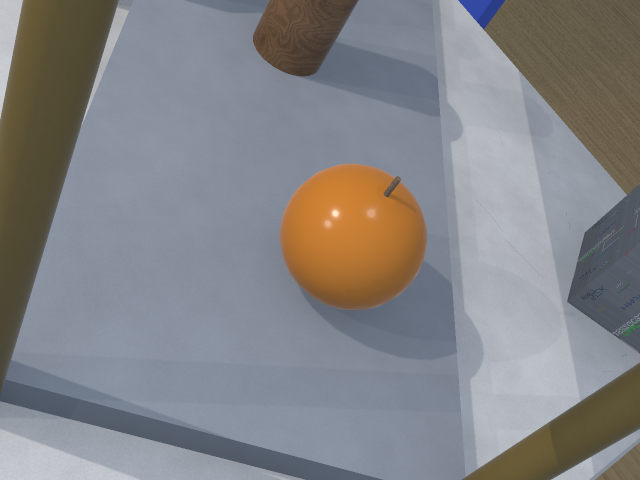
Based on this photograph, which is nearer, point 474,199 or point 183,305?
point 183,305

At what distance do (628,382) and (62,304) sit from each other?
198 mm

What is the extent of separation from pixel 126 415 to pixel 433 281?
0.170 meters

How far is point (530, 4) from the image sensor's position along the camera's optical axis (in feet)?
9.964

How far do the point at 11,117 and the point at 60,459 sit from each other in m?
0.149

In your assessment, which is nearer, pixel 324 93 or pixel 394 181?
pixel 394 181

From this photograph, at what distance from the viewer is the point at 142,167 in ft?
1.115

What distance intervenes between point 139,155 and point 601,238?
278 mm

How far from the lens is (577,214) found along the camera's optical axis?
50.3cm

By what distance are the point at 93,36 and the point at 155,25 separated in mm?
272

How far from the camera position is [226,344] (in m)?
0.303

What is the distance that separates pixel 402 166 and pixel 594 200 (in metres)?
0.175

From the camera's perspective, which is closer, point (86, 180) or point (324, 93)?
point (86, 180)

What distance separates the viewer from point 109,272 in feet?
0.983

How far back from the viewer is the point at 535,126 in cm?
54.8

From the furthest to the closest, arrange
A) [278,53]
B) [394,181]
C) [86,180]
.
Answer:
1. [278,53]
2. [86,180]
3. [394,181]

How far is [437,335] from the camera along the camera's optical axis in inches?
14.06

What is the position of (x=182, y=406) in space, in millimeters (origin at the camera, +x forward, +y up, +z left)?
(279, -61, 50)

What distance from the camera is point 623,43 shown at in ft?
10.546

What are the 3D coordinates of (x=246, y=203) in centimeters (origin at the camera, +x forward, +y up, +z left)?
(35.4, 1.7, 3.4)

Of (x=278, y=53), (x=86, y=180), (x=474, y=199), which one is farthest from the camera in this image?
(x=474, y=199)

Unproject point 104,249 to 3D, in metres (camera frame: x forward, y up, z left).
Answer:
(0.305, -0.004, 0.086)

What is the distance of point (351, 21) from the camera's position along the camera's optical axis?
492 mm
